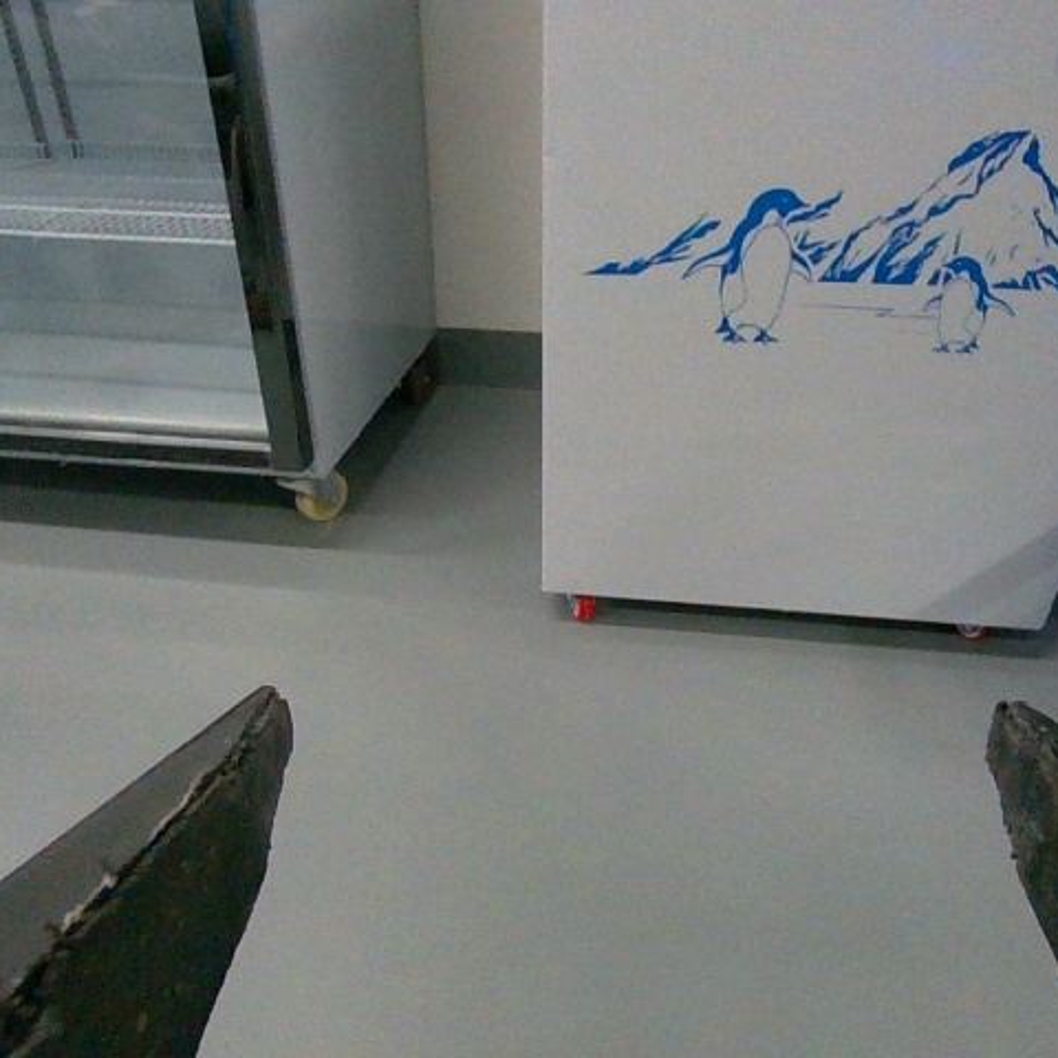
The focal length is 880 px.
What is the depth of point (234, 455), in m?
0.973
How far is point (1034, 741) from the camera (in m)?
0.092
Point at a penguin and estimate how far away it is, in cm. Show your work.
Location: (759, 263)
Opposite edges: (721, 319), (799, 196)
Span in pixels = √((799 − 721)² + (319 − 196)²) = 146 px
Physical span ≈ 10.9 cm
Depth = focal length × physical span ÷ span in pixels = 880 × 10.9 ÷ 146 = 65.7 cm
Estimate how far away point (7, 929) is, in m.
0.064
